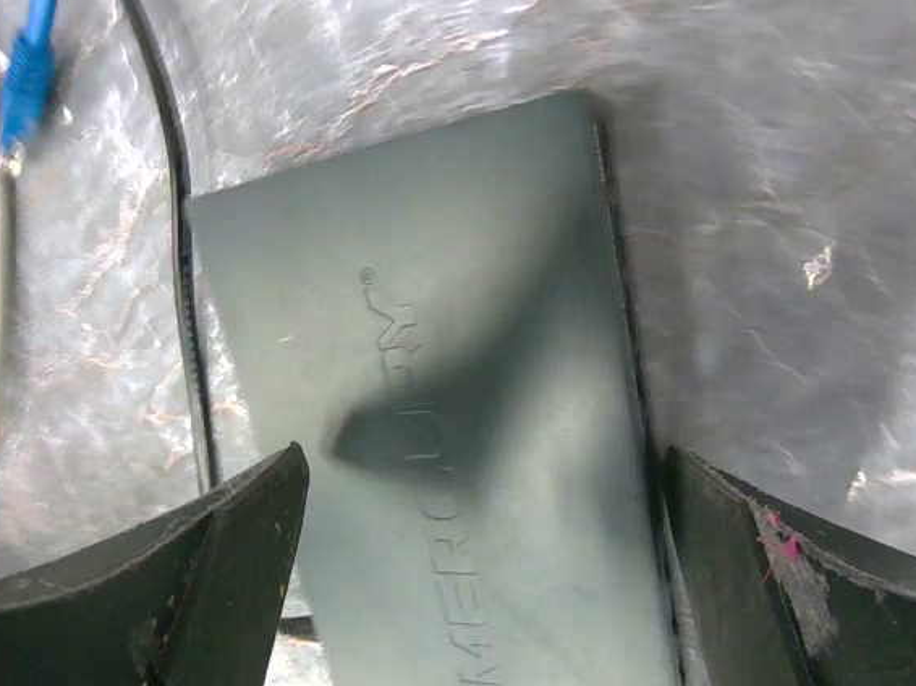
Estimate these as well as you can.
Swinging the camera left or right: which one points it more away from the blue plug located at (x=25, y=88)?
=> Right
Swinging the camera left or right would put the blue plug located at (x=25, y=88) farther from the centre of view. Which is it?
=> Right
